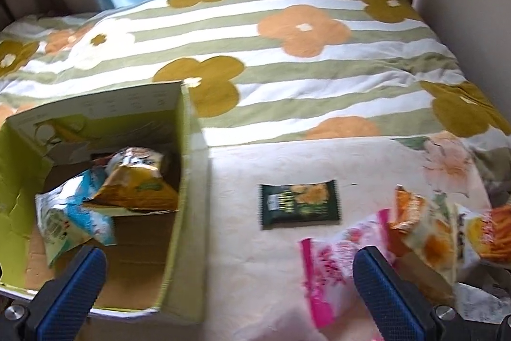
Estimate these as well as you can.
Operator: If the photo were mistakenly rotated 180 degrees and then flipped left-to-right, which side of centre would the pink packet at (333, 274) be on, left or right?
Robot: Right.
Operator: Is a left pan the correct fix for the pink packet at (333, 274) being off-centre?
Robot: No.
